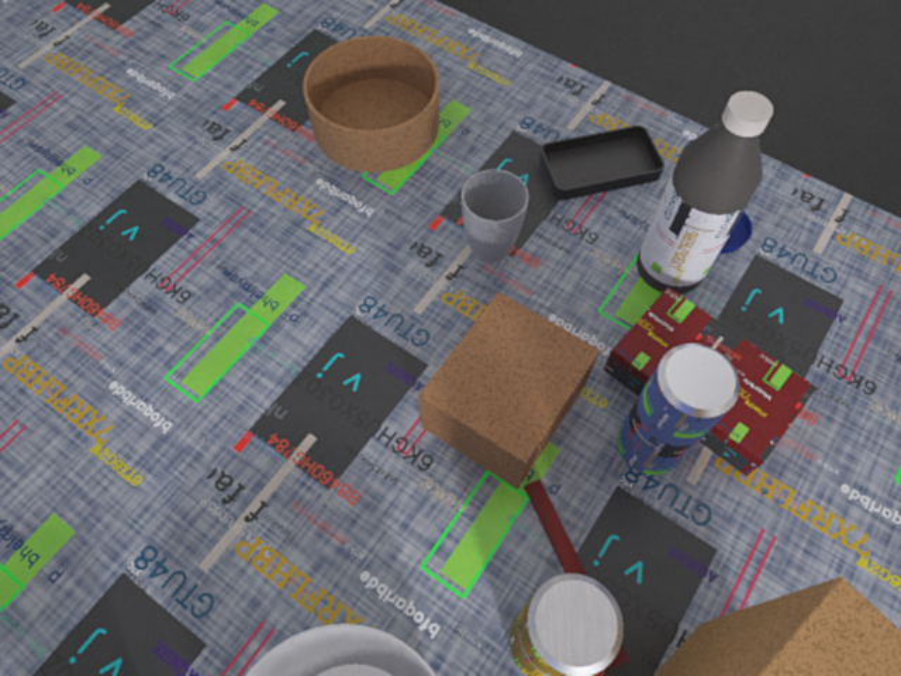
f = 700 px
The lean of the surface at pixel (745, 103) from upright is 90°.
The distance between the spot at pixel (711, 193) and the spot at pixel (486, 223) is 17.8cm.
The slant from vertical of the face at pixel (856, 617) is 90°.
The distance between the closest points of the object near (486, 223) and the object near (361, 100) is 9.9cm.
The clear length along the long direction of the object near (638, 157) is 11.0cm.
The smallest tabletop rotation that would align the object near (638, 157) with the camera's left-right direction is 14°.
